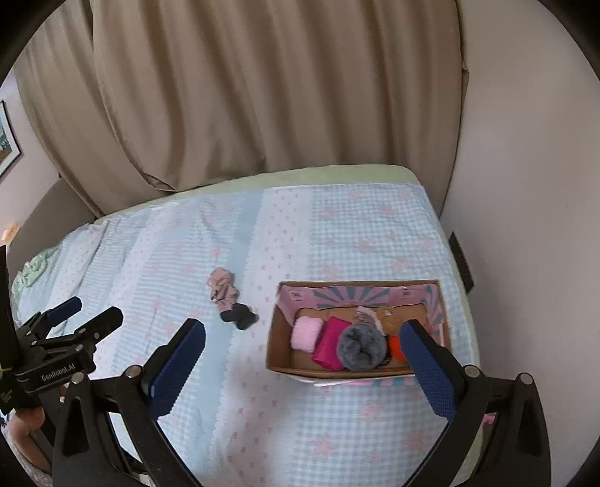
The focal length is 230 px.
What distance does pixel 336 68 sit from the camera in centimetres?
56.4

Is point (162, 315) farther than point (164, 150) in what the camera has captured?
No

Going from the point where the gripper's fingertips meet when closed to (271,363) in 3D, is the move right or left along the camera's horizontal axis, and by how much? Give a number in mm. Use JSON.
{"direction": "left", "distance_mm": 51}

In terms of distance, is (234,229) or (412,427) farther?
(234,229)

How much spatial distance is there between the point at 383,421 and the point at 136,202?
139.6cm

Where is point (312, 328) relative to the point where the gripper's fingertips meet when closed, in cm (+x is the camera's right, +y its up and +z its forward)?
(2.2, -10.3, 29.8)

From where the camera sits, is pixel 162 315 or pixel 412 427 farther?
pixel 162 315

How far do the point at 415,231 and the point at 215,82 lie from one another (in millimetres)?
795

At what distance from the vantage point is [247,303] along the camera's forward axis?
21.27 inches

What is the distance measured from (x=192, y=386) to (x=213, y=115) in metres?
0.85

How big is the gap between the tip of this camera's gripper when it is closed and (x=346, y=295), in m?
0.33

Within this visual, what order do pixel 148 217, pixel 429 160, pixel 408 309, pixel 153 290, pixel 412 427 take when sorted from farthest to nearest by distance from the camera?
pixel 148 217, pixel 429 160, pixel 153 290, pixel 408 309, pixel 412 427

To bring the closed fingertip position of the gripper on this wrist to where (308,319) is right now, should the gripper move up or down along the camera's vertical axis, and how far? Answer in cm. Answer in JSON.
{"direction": "down", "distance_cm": 9.0}

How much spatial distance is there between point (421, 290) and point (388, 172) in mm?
519

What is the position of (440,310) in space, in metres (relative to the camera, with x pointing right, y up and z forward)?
(0.251, -0.099, 0.352)

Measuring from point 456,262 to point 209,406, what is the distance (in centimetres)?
93.2

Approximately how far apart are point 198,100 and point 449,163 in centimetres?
93.5

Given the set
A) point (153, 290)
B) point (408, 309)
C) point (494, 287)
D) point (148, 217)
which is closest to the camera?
point (408, 309)

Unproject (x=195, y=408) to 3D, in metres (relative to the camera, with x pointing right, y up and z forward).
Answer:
(-0.232, -0.337, 0.390)

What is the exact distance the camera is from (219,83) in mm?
594

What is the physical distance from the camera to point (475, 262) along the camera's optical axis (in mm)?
617

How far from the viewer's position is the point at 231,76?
1.962ft

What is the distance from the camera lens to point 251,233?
67.9 cm

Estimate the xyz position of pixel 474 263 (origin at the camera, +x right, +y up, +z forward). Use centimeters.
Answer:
(58.7, -2.6, 62.1)

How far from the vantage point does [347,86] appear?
2.027 feet

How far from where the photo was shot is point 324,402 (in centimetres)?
37.5

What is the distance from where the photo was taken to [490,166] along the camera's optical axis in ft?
1.49
